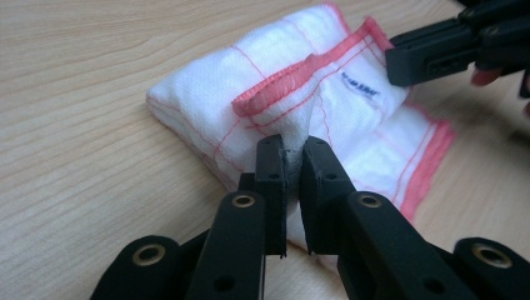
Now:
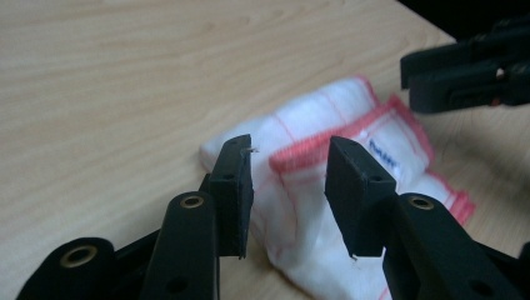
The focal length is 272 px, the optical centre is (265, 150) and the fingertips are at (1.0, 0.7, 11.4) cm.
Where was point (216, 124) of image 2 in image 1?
[158, 50]
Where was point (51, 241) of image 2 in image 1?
out of view
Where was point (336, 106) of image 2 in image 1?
[306, 35]
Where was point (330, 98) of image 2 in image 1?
[298, 26]
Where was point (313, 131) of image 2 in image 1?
[282, 62]
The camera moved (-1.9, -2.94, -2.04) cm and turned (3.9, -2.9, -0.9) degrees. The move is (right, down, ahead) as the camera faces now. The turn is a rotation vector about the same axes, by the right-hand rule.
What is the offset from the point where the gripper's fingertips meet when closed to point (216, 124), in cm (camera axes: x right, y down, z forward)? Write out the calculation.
Same point in image 1: (158, 50)
Lens distortion: small
Corrected for the turn = (158, 50) rotated by (-3.9, 2.9, 0.9) degrees = (177, 71)
Shift in y = 71 - 124 = -53 px
Pixels from centre = 71 - 150 = -79 px
Depth = (focal length · move down - pixels from centre · move ahead) / shift = (272 · (-2.94) - (-79) · (-2.04)) / (-53) = (-799.68 - 161.16) / (-53) = -960.84 / (-53) = 18.1 cm
Right of the camera = (x - centre x) · depth / focal length = (216 - 265) · 18.1 / 272 = -3.3 cm
Down from the camera = (y - centre y) · depth / focal length = (124 - 150) · 18.1 / 272 = -1.7 cm
Offset = (right, down, depth) - fingertips = (-3.3, -1.7, 18.1) - (1.0, 0.7, 11.4) = (-4.3, -2.4, 6.7) cm
Between the fingers? no
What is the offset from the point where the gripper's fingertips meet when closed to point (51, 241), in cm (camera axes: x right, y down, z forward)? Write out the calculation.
Same point in image 1: out of view, so can't triangulate
Depth ≈ 12.2 cm
Right of the camera ≈ -9.7 cm
Down from the camera ≈ 4.2 cm
Offset = (right, down, depth) - fingertips = (-9.7, 4.2, 12.2) - (1.0, 0.7, 11.4) = (-10.7, 3.5, 0.8) cm
Between the fingers? no
